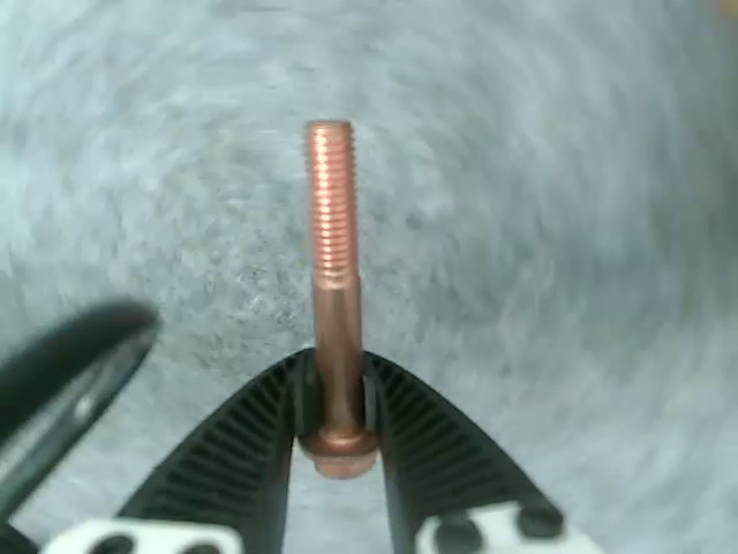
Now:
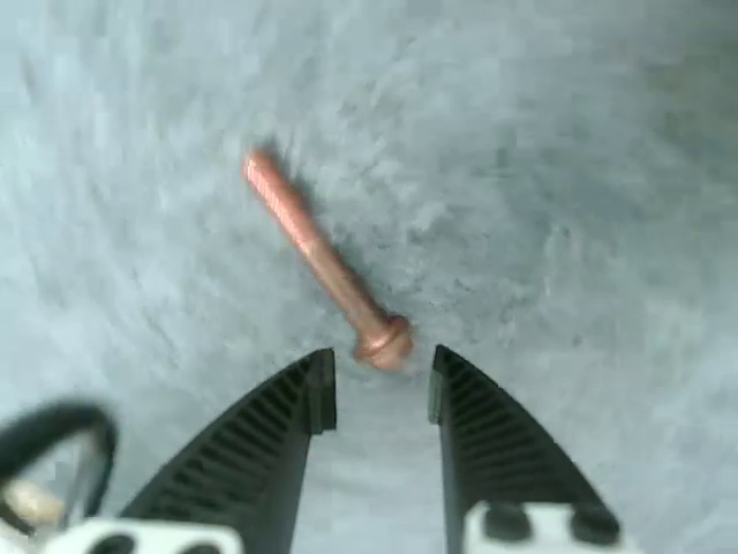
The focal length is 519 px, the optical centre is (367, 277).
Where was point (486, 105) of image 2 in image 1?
[520, 123]
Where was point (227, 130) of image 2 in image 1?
[277, 50]
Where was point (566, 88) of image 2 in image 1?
[590, 135]
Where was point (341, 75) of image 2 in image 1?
[407, 43]
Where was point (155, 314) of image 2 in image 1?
[119, 205]
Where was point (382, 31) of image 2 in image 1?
[459, 19]
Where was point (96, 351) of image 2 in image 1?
[35, 222]
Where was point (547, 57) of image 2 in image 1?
[585, 102]
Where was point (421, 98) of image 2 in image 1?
[468, 94]
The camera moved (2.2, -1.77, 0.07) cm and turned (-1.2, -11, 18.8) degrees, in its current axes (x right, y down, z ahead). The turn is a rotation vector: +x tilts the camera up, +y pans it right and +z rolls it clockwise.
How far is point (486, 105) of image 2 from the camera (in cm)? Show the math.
In image 1: (520, 123)
Lens distortion: small
Corrected for the turn = (520, 123) rotated by (1.2, 11, -18.8) degrees = (569, 39)
Disparity in x = 569 - 486 = 83 px
Pixels from centre = 569 - 367 = 202 px
Depth = (focal length × move right - pixels from centre × move ahead) / disparity = (519 × 2.2 - 202 × 0.07) / 83 = (1141.8 - 14.14) / 83 = 1127.66 / 83 = 13.6 cm
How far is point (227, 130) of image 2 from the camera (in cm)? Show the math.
In image 1: (277, 50)
Lens distortion: small
Corrected for the turn = (277, 50) rotated by (1.2, 11, -18.8) degrees = (307, 68)
Disparity in x = 307 - 227 = 80 px
Pixels from centre = 307 - 367 = -60 px
Depth = (focal length × move right - pixels from centre × move ahead) / disparity = (519 × 2.2 - (-60) × 0.07) / 80 = (1141.8 - (-4.2)) / 80 = 1146 / 80 = 14.3 cm
